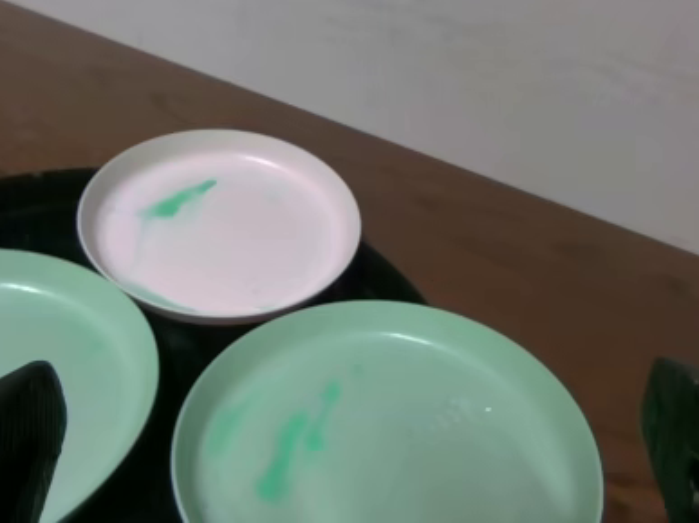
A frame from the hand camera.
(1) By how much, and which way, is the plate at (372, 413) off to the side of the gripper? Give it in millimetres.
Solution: Right 15 mm.
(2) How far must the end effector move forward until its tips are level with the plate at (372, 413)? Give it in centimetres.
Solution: 15.4 cm.
